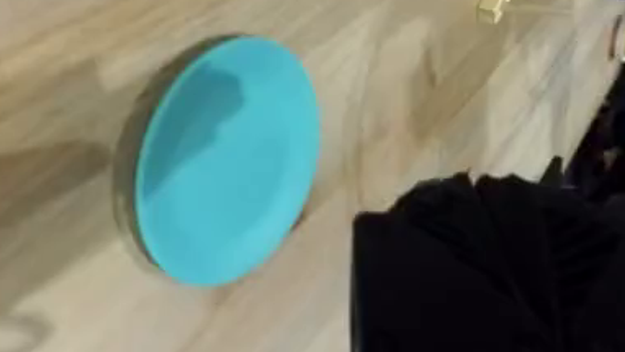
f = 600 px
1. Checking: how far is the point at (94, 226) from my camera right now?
22.7 centimeters.
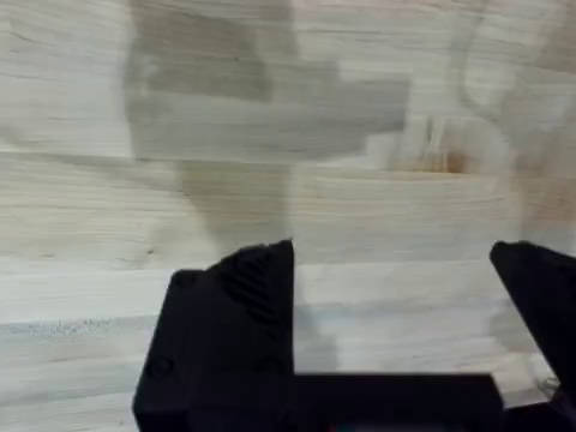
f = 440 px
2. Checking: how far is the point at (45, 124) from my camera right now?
26.6 centimeters.
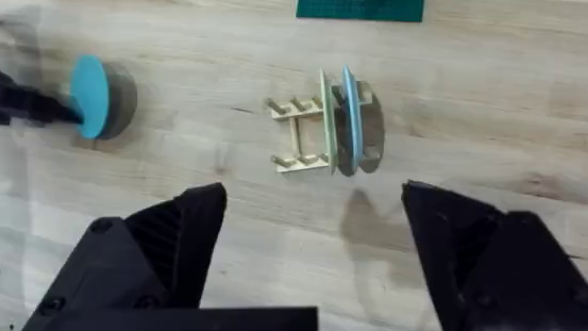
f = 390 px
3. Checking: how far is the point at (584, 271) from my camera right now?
39.8 centimeters.
